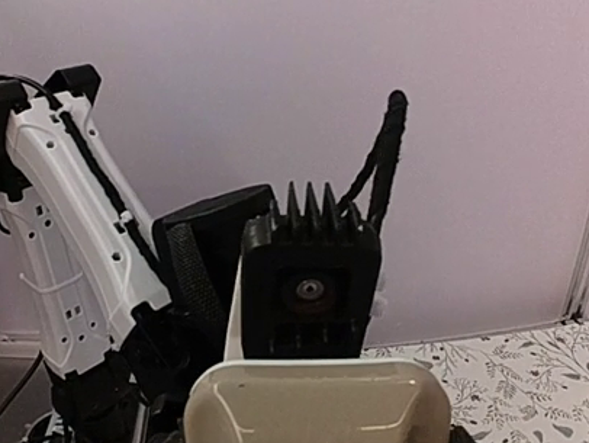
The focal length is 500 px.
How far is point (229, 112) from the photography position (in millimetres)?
618

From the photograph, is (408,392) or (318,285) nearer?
(408,392)

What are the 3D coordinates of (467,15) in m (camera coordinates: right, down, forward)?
(0.230, -0.273, 0.590)

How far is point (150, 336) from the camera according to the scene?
0.27 m

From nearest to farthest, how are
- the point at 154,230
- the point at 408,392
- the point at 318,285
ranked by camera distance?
the point at 408,392 < the point at 318,285 < the point at 154,230

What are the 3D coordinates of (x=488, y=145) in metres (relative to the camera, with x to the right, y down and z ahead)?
(0.280, -0.108, 0.674)

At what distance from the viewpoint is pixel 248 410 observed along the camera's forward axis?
0.271 ft

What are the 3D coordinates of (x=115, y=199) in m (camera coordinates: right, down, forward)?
(-0.117, -0.013, 0.308)

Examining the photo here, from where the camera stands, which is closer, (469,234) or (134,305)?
(134,305)

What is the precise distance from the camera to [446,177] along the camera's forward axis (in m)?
0.69

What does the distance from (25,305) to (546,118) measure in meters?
0.85

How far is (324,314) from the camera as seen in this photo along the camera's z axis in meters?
0.14

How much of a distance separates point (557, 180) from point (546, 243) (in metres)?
0.11

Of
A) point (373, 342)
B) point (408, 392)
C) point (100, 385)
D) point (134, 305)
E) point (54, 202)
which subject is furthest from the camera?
point (373, 342)

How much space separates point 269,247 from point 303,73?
518 mm

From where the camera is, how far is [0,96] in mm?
299

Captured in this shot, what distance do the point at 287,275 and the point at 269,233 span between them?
1.2 centimetres

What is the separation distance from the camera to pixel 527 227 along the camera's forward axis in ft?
2.42

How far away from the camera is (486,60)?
62.0 centimetres

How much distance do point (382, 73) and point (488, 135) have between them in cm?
18.6

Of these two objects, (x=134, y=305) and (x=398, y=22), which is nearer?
(x=134, y=305)

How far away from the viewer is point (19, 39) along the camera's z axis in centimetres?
54.4

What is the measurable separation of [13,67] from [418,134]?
1.817ft
